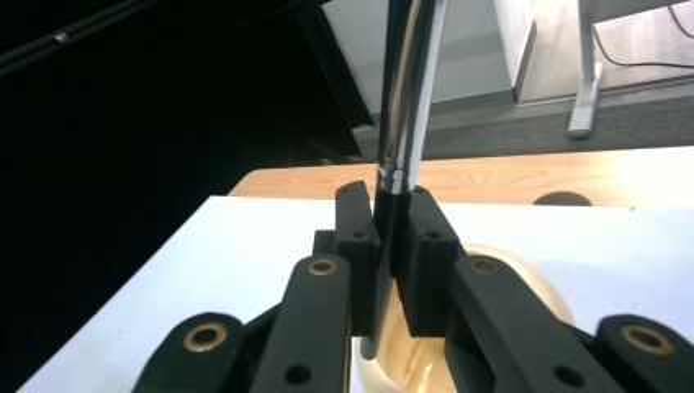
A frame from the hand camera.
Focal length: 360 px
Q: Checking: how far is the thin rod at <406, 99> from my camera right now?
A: About 7.3 cm from the camera.
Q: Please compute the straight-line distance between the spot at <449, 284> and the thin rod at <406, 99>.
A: Around 4.1 cm.
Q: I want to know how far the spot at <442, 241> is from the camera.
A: The camera is 7.6 cm from the spot at <442, 241>.
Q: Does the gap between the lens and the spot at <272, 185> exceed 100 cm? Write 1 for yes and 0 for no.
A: 0
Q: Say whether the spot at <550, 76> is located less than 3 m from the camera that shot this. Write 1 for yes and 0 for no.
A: 1
